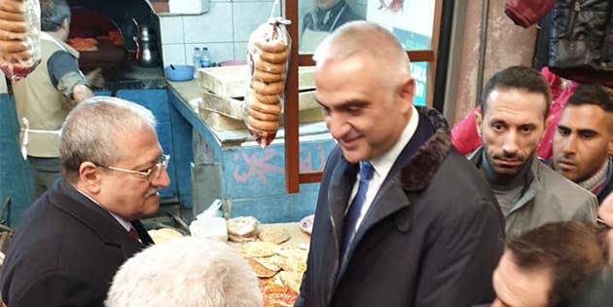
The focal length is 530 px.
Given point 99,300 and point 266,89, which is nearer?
point 99,300

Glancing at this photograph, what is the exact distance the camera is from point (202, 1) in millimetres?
4684

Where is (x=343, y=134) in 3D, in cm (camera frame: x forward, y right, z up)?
(131, 9, 5)

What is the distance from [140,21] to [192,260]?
14.4 ft

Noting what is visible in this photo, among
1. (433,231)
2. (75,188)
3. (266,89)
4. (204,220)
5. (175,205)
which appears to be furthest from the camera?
(175,205)

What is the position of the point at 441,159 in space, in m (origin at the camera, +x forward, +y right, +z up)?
(1.26, 0.32, -0.01)

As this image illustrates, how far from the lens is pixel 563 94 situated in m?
2.48

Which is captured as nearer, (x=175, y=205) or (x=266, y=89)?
(x=266, y=89)

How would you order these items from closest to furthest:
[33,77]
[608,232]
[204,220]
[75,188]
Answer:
[608,232]
[75,188]
[204,220]
[33,77]

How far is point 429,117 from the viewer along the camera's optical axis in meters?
1.35

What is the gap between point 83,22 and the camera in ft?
16.3

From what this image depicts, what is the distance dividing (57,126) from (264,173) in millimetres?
1429

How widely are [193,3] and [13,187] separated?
2140mm

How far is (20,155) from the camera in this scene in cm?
416

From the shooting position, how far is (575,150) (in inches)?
74.4

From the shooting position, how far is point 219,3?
15.8 ft

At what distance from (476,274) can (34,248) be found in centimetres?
108

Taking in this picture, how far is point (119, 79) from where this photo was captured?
442 centimetres

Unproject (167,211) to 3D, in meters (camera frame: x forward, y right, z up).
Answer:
(4.84, -1.28, -0.53)

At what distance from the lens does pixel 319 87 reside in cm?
131

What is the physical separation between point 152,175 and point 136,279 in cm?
54

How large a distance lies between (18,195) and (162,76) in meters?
1.51
